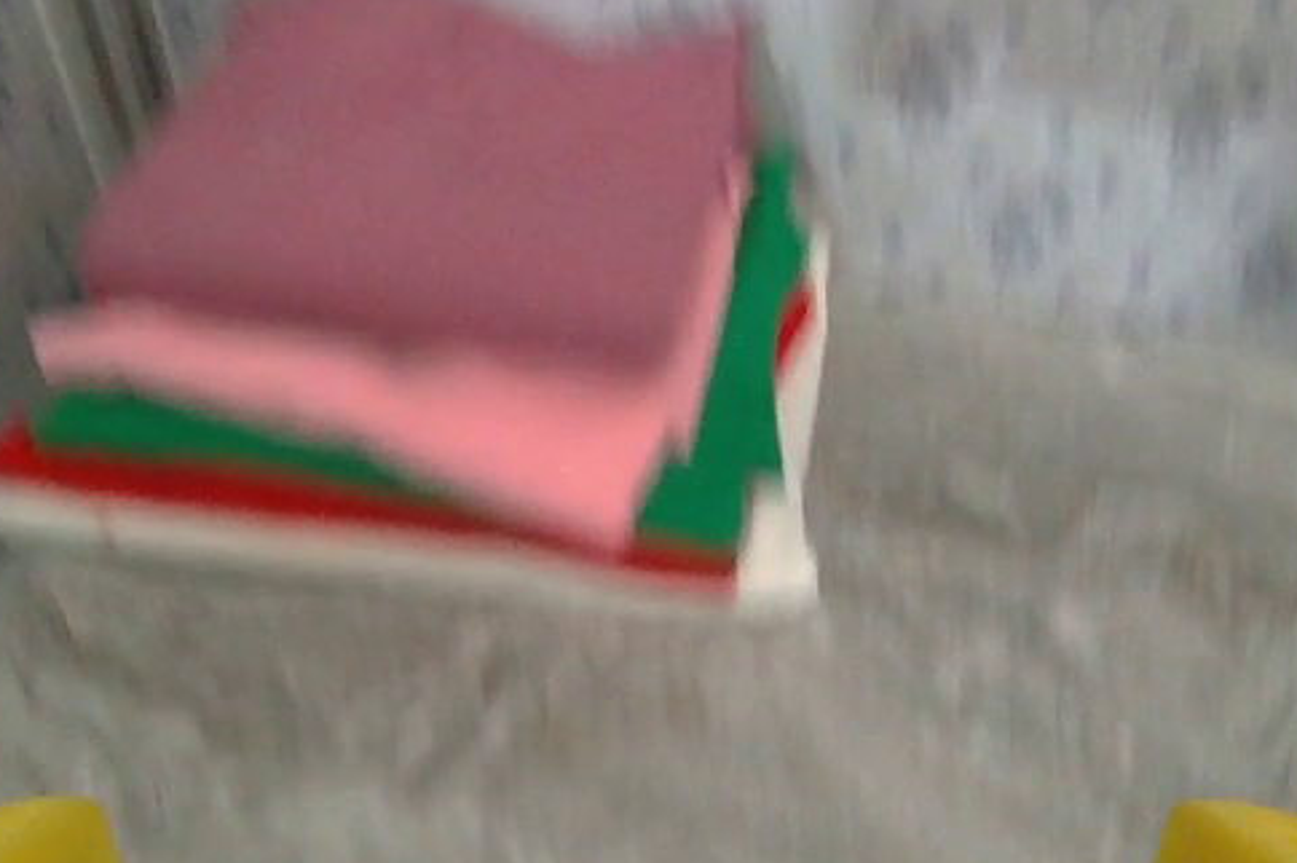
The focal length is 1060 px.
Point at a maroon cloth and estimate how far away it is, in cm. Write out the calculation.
Pixel: (397, 167)
Edges: (172, 113), (714, 202)
Apparent size = √((714 − 172)² + (202 − 113)²) = 549 px
Actual size ≈ 20.6 cm
Depth = focal length × actual size ÷ apparent size = 1060 × 20.6 ÷ 549 = 39.8 cm
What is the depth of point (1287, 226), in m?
0.462
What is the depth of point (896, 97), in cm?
45.3
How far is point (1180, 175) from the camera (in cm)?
45.4
